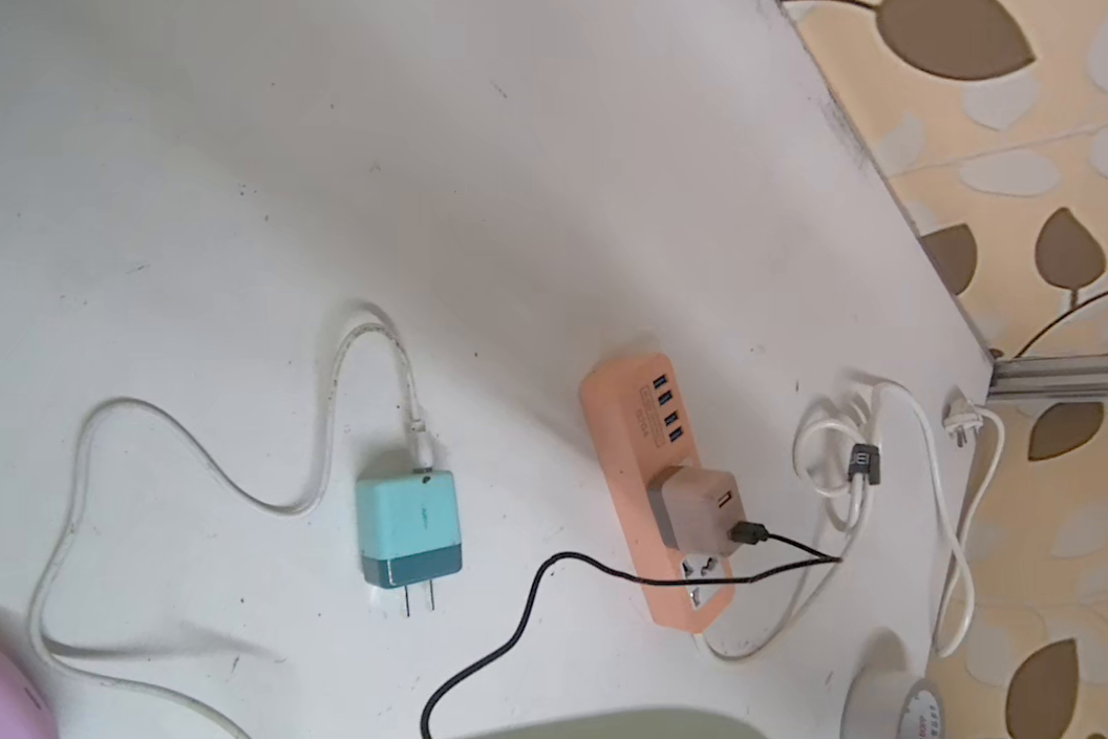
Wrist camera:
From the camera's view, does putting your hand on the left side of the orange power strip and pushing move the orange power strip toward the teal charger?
no
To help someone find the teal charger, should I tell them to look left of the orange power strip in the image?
yes
